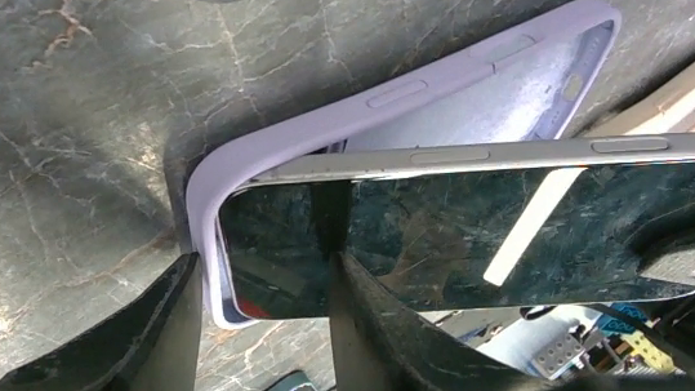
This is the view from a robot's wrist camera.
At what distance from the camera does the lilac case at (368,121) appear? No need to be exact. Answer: 135 mm.
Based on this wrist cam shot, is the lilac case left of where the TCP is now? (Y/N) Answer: N.
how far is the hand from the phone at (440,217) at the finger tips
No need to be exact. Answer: 47 mm.
